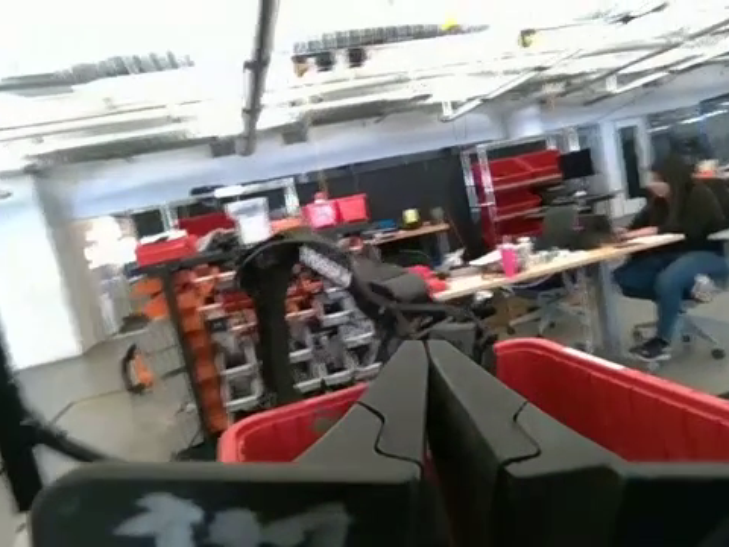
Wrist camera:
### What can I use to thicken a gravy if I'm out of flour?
A cornstarch and cold water slurry

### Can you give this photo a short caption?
Gripper over red bins in a workshop

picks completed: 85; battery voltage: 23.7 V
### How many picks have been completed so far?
85 picks have been completed.

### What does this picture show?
It shows a workshop or lab seen from behind a dark gripper, with red bins up close and a person sitting at a table in the background.

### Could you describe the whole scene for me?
A dark gripper reaches in over red bins in the foreground of a bright, open workshop. Behind it are racks of small bins, a long worktable with assorted items, and stacked red bins near a dark wall. On the right, someone with long dark hair sits in a chair by the table.

### What's the straight distance from the seated person at (684,228) over to the point at (476,471)? Reply in plain English.
My estimate is 3.22 metres.

### What is the depth value of the seated person at (684,228)? Reply in plain English.
Roughly 2.73 metres.

